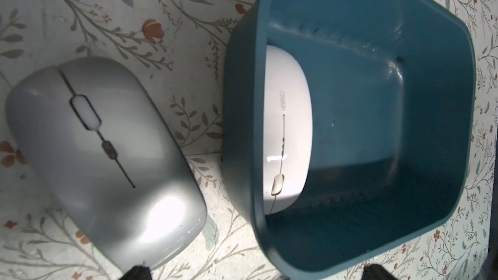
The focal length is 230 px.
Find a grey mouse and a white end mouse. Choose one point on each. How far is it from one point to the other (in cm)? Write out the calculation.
Grey mouse: pixel (90, 131), depth ≈ 10.1 cm
White end mouse: pixel (286, 106), depth ≈ 14.1 cm
Offset across the image ≈ 9.5 cm
Depth offset = 14.1 - 10.1 = 4.0 cm
Distance = √(offset across the image² + depth offset²) = √(9.5² + 4.0²) = 10.3 cm
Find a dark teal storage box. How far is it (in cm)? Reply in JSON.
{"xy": [381, 48], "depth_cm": 22.3}
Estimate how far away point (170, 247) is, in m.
0.129
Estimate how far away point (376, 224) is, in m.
0.181
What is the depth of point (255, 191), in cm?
9.8
